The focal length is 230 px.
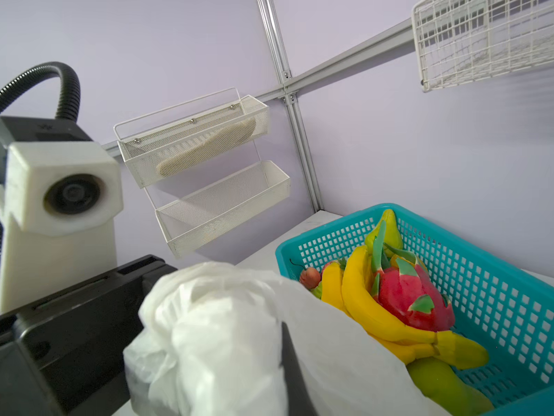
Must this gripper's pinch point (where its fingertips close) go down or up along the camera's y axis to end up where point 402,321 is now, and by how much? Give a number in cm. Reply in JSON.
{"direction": "down", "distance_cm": 8.2}

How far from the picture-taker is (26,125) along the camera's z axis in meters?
0.086

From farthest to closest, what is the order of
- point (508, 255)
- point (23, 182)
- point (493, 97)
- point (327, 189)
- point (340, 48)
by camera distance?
point (327, 189) → point (340, 48) → point (508, 255) → point (493, 97) → point (23, 182)

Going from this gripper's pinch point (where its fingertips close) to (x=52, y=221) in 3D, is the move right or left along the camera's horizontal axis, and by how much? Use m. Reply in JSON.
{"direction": "left", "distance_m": 0.086}

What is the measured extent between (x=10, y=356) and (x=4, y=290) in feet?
0.088

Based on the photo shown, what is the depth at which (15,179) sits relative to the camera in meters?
0.078

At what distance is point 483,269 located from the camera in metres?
0.307

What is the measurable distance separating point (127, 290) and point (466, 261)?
398 millimetres

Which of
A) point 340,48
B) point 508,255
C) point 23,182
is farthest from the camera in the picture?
point 340,48

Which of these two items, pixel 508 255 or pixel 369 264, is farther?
pixel 508 255

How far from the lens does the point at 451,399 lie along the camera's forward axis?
9.06 inches

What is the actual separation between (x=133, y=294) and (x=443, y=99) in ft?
1.660

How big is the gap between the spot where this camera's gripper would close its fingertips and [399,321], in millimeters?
236

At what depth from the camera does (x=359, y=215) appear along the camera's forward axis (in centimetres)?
49.3

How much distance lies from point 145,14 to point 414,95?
0.609 metres

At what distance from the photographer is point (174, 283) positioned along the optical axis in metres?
0.090

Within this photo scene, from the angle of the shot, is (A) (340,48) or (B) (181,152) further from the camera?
(A) (340,48)

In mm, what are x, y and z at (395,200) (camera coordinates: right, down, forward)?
(284, -18, 571)

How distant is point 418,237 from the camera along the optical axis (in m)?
0.414

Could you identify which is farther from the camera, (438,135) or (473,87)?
(438,135)

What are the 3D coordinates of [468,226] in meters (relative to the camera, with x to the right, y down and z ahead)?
(0.363, 0.032, 0.456)

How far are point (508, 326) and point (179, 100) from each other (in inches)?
28.17

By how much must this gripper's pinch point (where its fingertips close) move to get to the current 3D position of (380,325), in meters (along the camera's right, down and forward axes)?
(0.121, 0.076, 0.175)

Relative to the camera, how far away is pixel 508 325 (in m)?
0.287

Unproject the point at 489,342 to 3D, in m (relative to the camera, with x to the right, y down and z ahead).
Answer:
(0.272, 0.160, 0.312)

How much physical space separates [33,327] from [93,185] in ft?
0.185

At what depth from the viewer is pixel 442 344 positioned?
9.70 inches
